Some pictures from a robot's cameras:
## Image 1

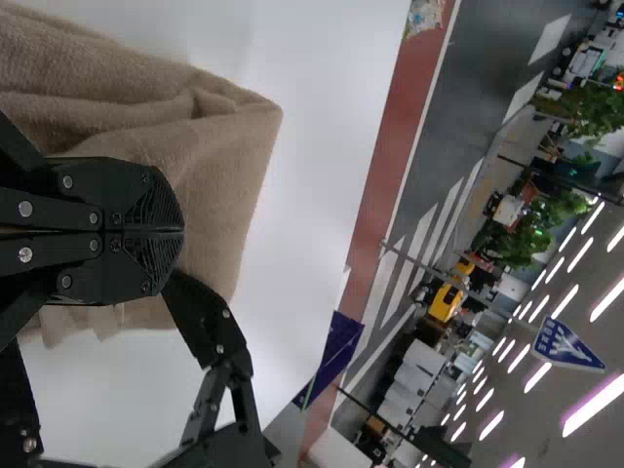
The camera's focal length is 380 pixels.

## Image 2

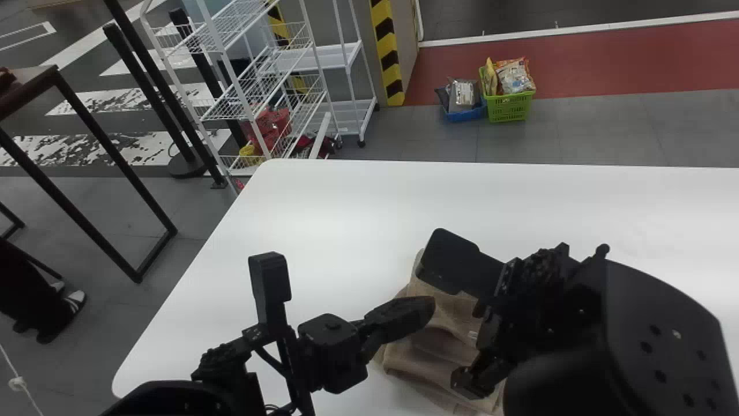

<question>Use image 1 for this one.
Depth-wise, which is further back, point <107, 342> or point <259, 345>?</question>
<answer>point <259, 345></answer>
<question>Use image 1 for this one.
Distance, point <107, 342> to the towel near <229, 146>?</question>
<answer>approximately 21 cm</answer>
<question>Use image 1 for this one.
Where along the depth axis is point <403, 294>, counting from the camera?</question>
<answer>approximately 627 cm</answer>
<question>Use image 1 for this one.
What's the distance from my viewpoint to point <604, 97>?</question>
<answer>approximately 742 cm</answer>
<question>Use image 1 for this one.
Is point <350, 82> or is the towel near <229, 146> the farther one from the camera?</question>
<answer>point <350, 82></answer>
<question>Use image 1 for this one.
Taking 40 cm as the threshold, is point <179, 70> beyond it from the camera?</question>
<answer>no</answer>
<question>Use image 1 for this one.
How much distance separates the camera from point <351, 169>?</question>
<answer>approximately 54 cm</answer>
